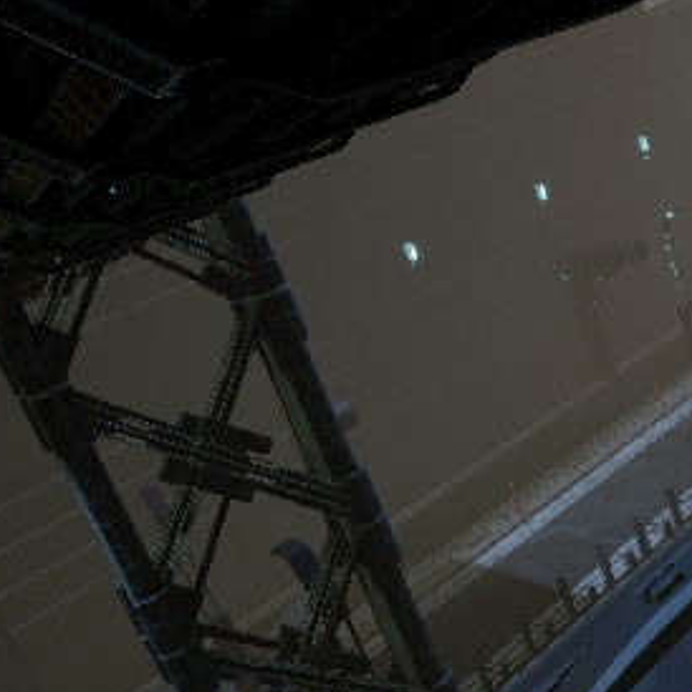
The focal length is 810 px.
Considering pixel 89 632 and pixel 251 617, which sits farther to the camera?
pixel 251 617

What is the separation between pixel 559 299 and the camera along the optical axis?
2883cm

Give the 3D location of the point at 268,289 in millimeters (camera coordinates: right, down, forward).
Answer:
(-831, -626, 9163)

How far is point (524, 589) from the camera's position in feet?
59.9

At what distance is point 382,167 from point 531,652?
619 inches

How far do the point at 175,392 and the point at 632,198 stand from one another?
63.1ft

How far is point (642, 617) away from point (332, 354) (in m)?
17.5

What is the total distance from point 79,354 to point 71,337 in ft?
43.8

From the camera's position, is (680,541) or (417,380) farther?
(417,380)

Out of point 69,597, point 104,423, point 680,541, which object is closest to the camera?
point 104,423

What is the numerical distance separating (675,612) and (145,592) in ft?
17.4

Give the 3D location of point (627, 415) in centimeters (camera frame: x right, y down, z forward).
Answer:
(913, 226, 2536)

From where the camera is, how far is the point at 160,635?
849 centimetres

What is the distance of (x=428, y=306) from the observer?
26.1 meters

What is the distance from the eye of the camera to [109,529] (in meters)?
8.37

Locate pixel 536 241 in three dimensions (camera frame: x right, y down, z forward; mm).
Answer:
(6859, -3709, 28384)

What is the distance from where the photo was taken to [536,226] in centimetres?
2869

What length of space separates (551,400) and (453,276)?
6056 millimetres

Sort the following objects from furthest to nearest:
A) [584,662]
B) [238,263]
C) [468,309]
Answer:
[468,309] > [238,263] > [584,662]

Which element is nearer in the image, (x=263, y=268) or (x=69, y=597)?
(x=263, y=268)

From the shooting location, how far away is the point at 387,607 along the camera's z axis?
10168 mm

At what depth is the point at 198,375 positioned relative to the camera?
22669 millimetres

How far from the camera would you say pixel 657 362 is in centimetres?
2888
